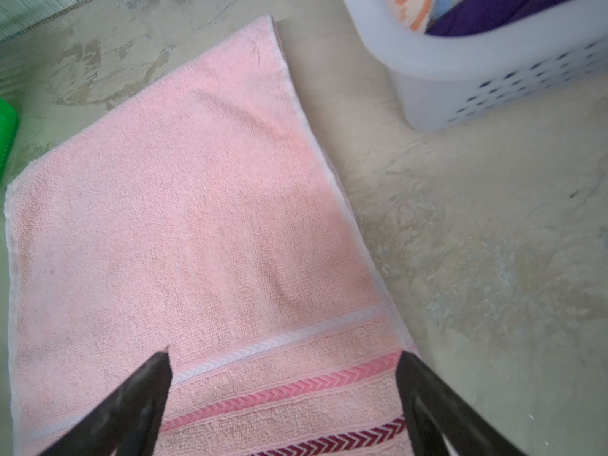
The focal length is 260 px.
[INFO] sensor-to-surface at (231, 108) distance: 23.8 cm.
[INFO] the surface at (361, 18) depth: 10.5 cm.
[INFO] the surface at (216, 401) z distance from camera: 18.2 cm.
